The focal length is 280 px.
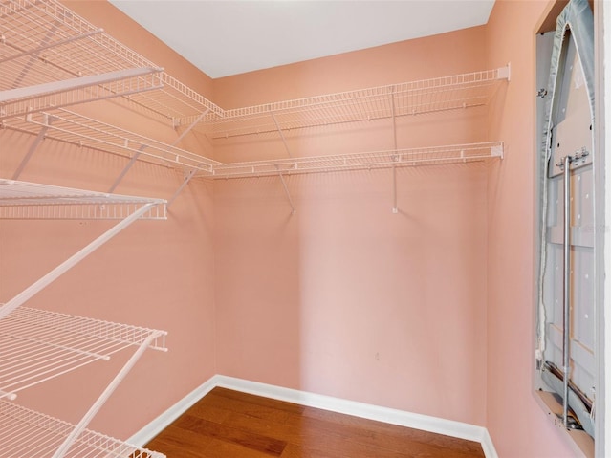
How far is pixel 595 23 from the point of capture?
0.61 m

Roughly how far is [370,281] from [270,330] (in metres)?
0.85

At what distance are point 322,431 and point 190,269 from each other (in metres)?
1.37

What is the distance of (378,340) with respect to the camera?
1.85 metres

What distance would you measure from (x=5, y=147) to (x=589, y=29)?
196 centimetres

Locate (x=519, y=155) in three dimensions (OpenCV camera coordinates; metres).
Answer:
(0.88, -0.30, 1.16)

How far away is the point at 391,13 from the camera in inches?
61.6

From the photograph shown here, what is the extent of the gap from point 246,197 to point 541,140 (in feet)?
5.73

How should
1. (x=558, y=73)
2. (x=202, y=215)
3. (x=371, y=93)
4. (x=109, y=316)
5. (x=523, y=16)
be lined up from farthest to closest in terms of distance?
(x=202, y=215) → (x=371, y=93) → (x=109, y=316) → (x=523, y=16) → (x=558, y=73)

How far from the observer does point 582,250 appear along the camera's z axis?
770 millimetres

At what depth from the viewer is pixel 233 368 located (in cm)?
221

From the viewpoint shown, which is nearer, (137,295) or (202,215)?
(137,295)

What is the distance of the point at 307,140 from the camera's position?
1991 mm

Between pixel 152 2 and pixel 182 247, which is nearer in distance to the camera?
pixel 152 2

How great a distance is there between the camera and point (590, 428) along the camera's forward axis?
702mm

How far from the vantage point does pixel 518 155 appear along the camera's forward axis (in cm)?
117

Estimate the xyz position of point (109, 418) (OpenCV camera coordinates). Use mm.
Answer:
(-1023, 988, 1466)

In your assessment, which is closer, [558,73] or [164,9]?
[558,73]

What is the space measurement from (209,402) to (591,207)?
7.63 feet

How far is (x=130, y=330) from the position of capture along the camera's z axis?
130 cm

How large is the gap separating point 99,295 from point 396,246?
5.56 ft

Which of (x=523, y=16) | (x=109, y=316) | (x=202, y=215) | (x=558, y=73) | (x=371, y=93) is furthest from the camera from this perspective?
(x=202, y=215)

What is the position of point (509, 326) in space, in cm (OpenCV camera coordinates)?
(93, 44, 128)
